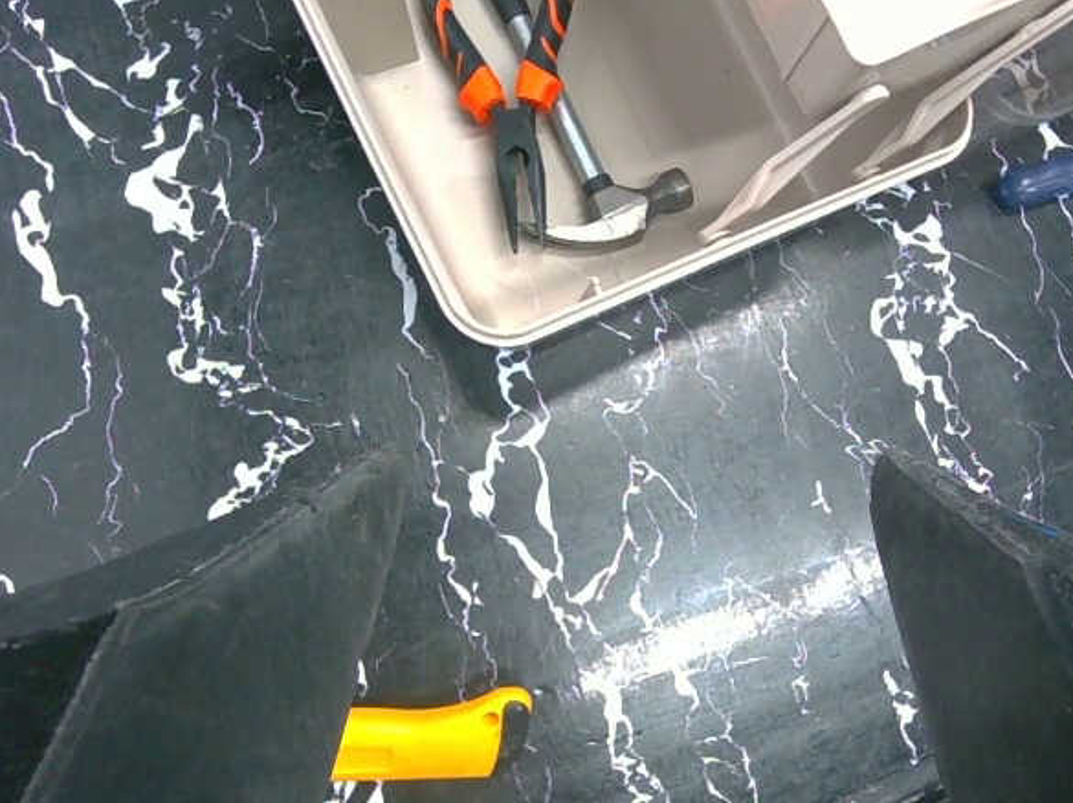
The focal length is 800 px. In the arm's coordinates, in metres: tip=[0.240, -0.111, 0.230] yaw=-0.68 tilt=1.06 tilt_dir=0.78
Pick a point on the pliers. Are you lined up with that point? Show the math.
Pliers: at (538, 87)
Where the gripper would land if it went straight down: (547, 491)
Offset right in the picture ≈ -0.011 m
Offset up in the picture ≈ 0.176 m
Picture right, in the arm's axes = (cos(yaw), sin(yaw)) = (cos(-0.68), sin(-0.68)) = (0.778, -0.629)
Picture up, in the arm's axes = (-sin(yaw), cos(yaw)) = (0.629, 0.778)
Move = offset right · picture right + offset up · picture up = -0.011 · (0.778, -0.629) + 0.176 · (0.629, 0.778) = (0.102, 0.144) m
Target = tip + move = (0.240, -0.111) + (0.102, 0.144) = (0.342, 0.033) m
Distance to move = √(0.102² + 0.144²) = 0.176 m
Lined up (within 0.02 m)? 0.176 ≥ 0.02, so no
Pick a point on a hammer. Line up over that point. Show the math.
Hammer: at (619, 206)
Where the gripper would land if it went straight down: (547, 491)
Offset right in the picture ≈ 0.028 m
Offset up in the picture ≈ 0.129 m
Picture right, in the arm's axes = (cos(yaw), sin(yaw)) = (cos(-0.68), sin(-0.68)) = (0.778, -0.629)
Picture up, in the arm's axes = (-sin(yaw), cos(yaw)) = (0.629, 0.778)
Move = offset right · picture right + offset up · picture up = 0.028 · (0.778, -0.629) + 0.129 · (0.629, 0.778) = (0.103, 0.083) m
Target = tip + move = (0.240, -0.111) + (0.103, 0.083) = (0.343, -0.028) m
Distance to move = √(0.103² + 0.083²) = 0.132 m
Lined up before the move (within 0.02 m)? 0.132 ≥ 0.02, so no
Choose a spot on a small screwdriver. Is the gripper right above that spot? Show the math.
Small screwdriver: at (1068, 175)
Where the gripper would land if it went straight down: (547, 491)
Offset right in the picture ≈ 0.269 m
Offset up in the picture ≈ 0.166 m
Picture right, in the arm's axes = (cos(yaw), sin(yaw)) = (cos(-0.68), sin(-0.68)) = (0.778, -0.629)
Picture up, in the arm's axes = (-sin(yaw), cos(yaw)) = (0.629, 0.778)
Move = offset right · picture right + offset up · picture up = 0.269 · (0.778, -0.629) + 0.166 · (0.629, 0.778) = (0.314, -0.040) m
Target = tip + move = (0.240, -0.111) + (0.314, -0.040) = (0.554, -0.151) m
Distance to move = √(0.314² + (-0.040)²) = 0.317 m
Lined up (within 0.02 m)? 0.317 ≥ 0.02, so no
